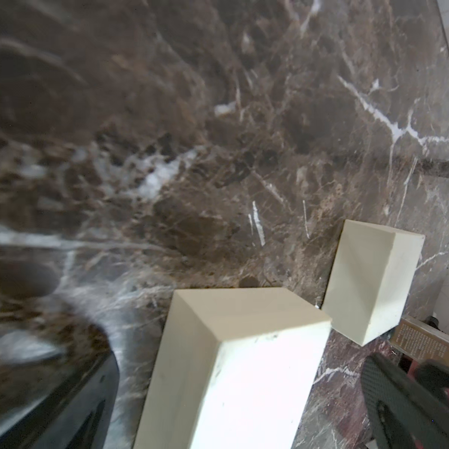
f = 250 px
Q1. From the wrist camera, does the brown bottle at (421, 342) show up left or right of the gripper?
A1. right

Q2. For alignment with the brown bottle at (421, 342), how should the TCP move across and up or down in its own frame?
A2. right 24.7 cm, then down 19.5 cm

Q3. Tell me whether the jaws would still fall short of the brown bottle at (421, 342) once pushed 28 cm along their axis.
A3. no

